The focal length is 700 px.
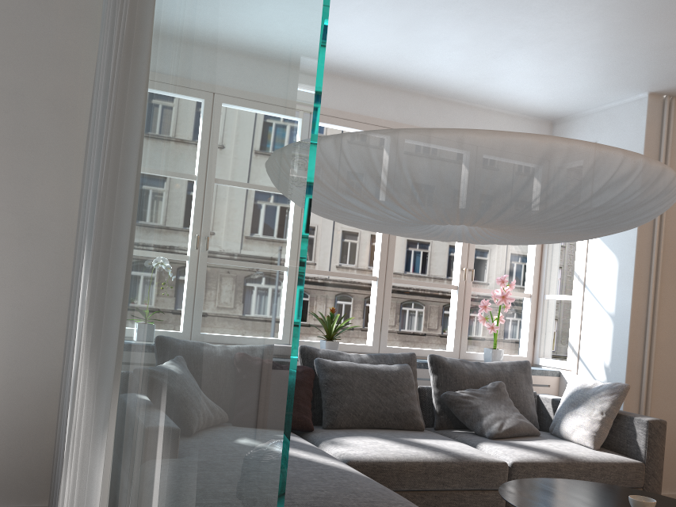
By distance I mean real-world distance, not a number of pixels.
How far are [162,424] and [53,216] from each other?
7.26ft

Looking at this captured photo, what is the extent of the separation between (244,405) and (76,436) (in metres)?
0.98

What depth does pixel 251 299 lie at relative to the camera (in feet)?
3.15

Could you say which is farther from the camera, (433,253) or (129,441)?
(433,253)

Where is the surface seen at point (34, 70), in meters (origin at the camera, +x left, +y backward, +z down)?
(1.45, -3.35, -0.87)

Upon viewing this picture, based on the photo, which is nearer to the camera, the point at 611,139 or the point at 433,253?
the point at 611,139

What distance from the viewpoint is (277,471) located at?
79 cm

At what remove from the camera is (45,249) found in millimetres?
3337

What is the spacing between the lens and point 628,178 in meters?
2.06

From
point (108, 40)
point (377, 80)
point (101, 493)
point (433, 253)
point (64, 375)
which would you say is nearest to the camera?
point (101, 493)

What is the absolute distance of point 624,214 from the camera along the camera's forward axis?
2261mm

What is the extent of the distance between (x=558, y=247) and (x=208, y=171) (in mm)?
31644

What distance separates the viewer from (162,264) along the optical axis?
167 cm

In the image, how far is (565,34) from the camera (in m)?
4.08

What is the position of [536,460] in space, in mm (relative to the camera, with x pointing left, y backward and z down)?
(-1076, -3779, 1122)

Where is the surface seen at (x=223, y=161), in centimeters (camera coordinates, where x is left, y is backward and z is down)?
(20, -120, -16)

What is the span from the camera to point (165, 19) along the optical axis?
2067mm

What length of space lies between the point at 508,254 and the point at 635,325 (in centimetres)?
4985

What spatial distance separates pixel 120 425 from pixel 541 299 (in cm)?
422

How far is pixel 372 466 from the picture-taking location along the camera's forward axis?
132 inches

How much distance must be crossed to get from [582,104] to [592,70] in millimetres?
704

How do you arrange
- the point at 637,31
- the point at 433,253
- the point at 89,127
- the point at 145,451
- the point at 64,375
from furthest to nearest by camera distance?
the point at 433,253 > the point at 637,31 > the point at 89,127 > the point at 64,375 > the point at 145,451

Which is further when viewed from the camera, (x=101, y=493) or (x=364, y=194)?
(x=364, y=194)
